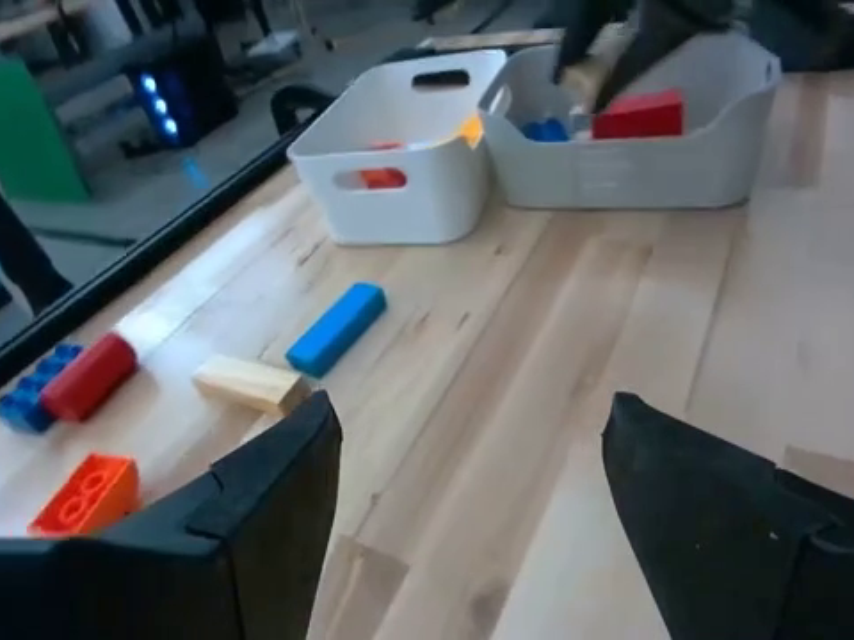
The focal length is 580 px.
Where is the orange block at pixel <96, 498> left-right relative to the gripper fingers, and how far in inches? Roughly is fine. Spell it out.
Answer:
left: seven inches
Left/right offset of the blue block at pixel <346, 320> with respect to the end effector in inches? Roughly is fine. Spell it out.
Answer:
left: two inches
Given the gripper's current pointing direction, how far ahead of the fingertips is the orange block at pixel <96, 498> in inches? Roughly is fine. Spell it out.
Answer:
six inches
Robot, how far up or down in your own frame do you need to shift to line up with the orange block at pixel <96, 498> in inches? Roughly is fine. Spell it out.
Answer:
down: five inches
